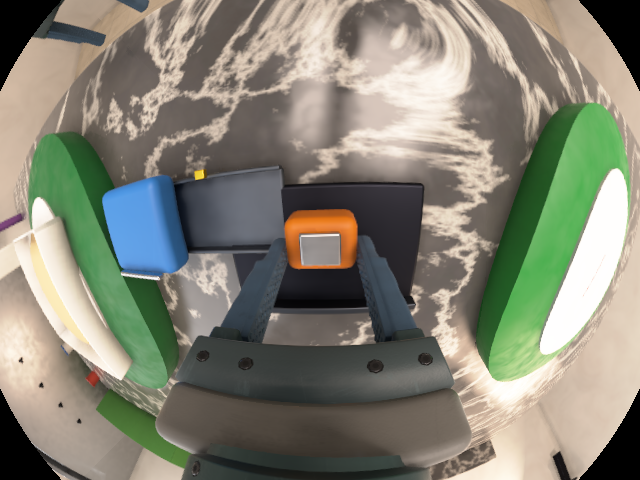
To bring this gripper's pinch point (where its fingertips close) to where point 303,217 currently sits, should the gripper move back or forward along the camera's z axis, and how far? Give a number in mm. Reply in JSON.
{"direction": "back", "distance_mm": 21}

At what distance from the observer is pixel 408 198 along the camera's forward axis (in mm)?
167

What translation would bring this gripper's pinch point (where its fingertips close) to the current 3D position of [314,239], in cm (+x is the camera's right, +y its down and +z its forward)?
(-0.5, -0.5, -3.0)

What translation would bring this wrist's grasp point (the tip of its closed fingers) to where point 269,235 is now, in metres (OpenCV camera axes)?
(-0.047, -0.009, 0.017)

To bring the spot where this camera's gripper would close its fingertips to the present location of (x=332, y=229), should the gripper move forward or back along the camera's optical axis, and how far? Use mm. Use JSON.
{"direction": "back", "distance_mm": 26}

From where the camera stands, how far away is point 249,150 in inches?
6.54

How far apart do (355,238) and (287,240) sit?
0.048 metres

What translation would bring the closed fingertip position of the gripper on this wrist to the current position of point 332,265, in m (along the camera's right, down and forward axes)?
(0.007, 0.013, -0.016)

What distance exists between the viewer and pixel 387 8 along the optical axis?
0.105 meters

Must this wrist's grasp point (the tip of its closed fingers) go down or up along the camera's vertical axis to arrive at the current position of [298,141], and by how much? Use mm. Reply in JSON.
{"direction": "up", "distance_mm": 86}

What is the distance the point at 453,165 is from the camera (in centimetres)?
16.0

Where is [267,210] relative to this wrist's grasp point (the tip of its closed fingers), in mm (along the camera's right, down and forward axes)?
(-47, -30, 9)

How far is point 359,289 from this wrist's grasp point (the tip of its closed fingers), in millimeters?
66

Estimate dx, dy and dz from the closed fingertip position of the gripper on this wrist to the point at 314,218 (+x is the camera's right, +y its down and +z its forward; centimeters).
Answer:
(-0.5, -2.0, -2.4)

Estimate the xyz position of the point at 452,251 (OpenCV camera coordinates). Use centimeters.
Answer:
(13.7, 1.2, 19.0)

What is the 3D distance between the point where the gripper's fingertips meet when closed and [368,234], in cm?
4.3

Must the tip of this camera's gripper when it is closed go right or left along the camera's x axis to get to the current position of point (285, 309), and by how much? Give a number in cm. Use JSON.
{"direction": "left", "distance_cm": 3.5}

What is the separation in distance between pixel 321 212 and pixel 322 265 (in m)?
0.039

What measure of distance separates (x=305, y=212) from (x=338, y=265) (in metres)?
0.047

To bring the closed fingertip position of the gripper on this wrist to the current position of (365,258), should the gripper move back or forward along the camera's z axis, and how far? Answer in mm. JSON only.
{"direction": "back", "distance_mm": 39}
